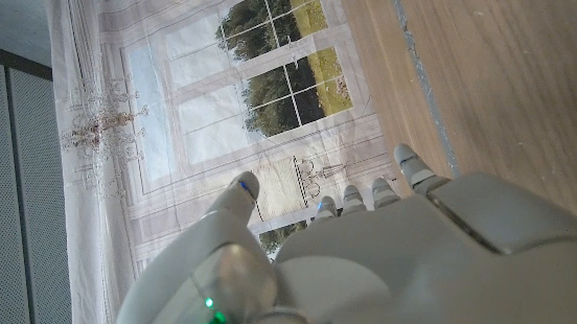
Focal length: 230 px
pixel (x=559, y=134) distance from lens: 4.5 in
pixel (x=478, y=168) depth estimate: 7.7 in
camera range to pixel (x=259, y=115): 22.2 in
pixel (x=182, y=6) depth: 25.5 in
